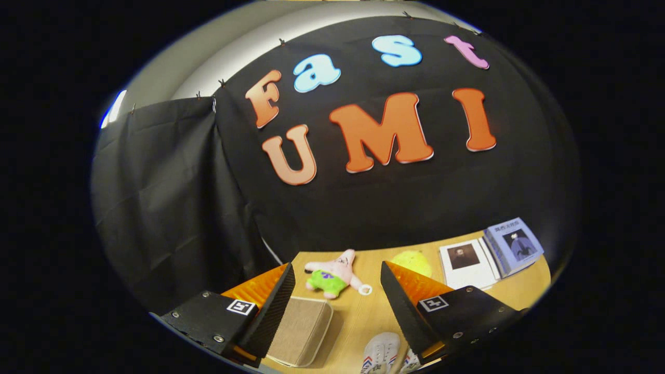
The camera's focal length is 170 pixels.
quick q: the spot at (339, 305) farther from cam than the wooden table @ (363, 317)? Yes.
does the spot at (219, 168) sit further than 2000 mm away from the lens No.
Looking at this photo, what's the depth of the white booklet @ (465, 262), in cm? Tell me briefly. The range from the camera to the white booklet @ (465, 262) is 39.4 cm.
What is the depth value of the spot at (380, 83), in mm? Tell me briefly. Measured from the camera, the spot at (380, 83) is 494 mm away.
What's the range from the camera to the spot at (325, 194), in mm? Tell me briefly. The range from the camera to the spot at (325, 194) is 797 mm.
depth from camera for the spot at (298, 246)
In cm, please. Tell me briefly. The distance between the lens and the spot at (298, 246) is 104.1 cm.
